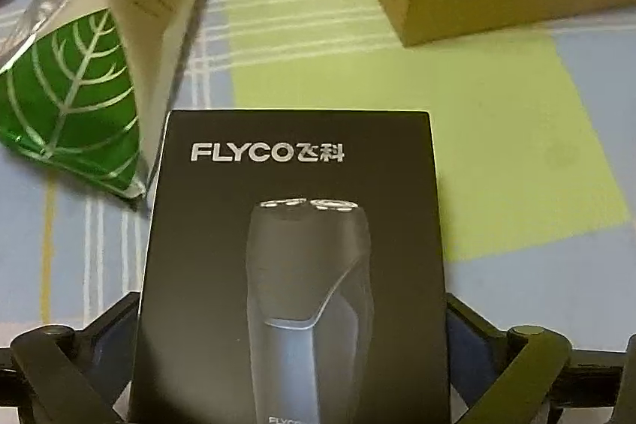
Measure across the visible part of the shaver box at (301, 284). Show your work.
Actual span ≈ 6.9 cm
Edges: (144, 284), (444, 284)
Span in pixels = 444 - 144 = 300 px
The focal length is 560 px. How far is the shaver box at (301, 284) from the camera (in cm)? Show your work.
Distance from the camera = focal length × actual span / span in pixels = 560 × 6.9 / 300 = 12.9 cm
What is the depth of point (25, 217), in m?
0.20
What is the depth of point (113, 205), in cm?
20.2
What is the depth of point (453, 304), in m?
0.12
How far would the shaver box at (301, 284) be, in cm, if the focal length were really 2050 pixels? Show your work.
Distance from the camera = focal length × actual span / span in pixels = 2050 × 6.9 / 300 = 47.1 cm
